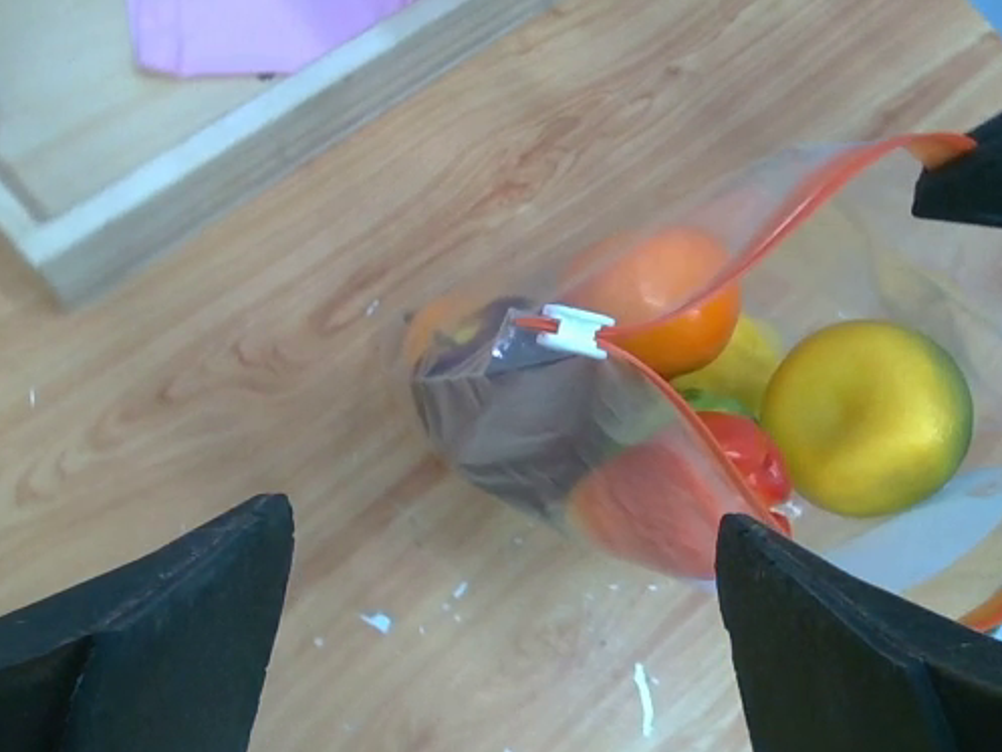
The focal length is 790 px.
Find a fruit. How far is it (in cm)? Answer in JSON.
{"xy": [865, 410], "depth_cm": 28.1}
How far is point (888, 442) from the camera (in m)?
0.276
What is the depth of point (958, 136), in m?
0.196
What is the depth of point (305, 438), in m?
0.387
